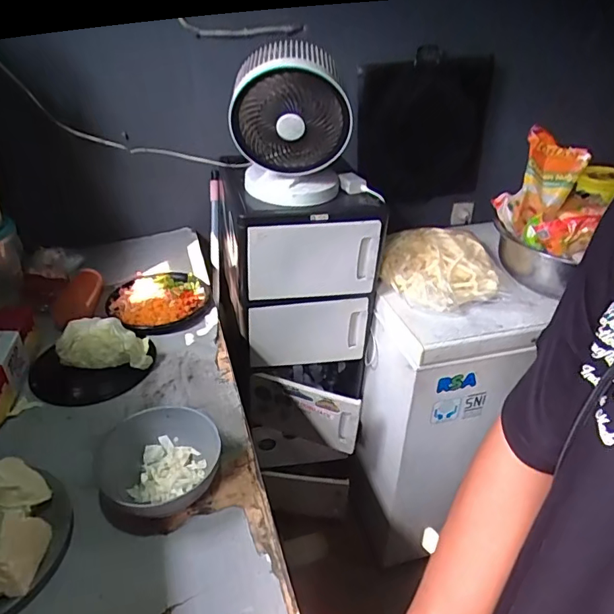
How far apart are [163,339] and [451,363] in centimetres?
62.2

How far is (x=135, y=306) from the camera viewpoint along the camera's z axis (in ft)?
3.496

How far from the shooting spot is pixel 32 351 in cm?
91.9

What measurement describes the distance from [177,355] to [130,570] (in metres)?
0.431

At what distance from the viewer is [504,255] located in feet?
4.224

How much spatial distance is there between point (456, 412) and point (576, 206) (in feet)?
2.183

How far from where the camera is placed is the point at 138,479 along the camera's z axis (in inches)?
26.61

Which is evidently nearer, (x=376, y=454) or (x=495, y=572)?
(x=495, y=572)

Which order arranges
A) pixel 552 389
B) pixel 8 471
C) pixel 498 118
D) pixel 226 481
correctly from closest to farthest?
pixel 552 389
pixel 8 471
pixel 226 481
pixel 498 118

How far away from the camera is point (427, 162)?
1.656 meters

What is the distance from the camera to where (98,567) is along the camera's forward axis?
602 millimetres

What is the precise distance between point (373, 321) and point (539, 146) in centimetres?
61.2

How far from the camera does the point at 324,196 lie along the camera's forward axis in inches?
43.99

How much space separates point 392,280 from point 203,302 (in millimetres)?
470

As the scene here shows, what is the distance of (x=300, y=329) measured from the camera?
117.5 centimetres

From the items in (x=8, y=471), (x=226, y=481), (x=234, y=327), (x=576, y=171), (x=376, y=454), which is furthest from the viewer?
(x=234, y=327)

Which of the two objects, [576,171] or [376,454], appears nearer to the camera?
[576,171]

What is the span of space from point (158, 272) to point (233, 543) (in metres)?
0.757

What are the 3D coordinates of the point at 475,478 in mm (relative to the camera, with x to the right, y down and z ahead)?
(158, 162, 453)

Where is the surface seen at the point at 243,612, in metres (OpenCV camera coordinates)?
(-0.074, 0.354, 0.559)

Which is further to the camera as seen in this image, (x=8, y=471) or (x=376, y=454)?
(x=376, y=454)

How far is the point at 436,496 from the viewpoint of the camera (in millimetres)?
1341

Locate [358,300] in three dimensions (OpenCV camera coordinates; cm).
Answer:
(12.6, -1.7, 119.0)
